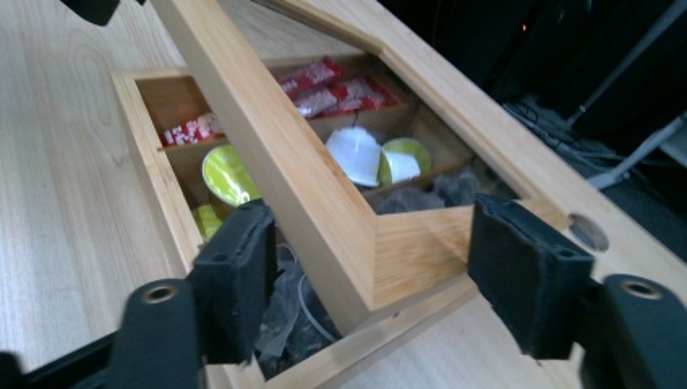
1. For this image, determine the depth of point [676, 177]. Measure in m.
1.659 m
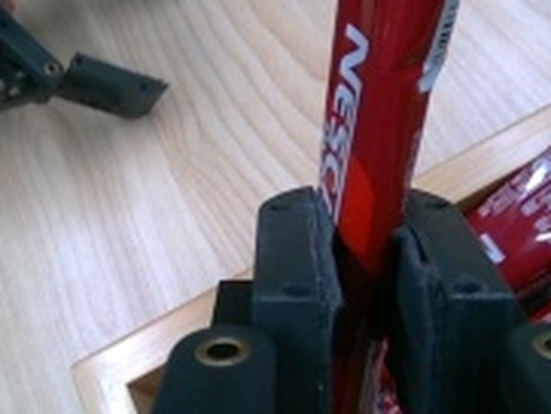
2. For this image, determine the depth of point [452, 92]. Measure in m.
0.267 m
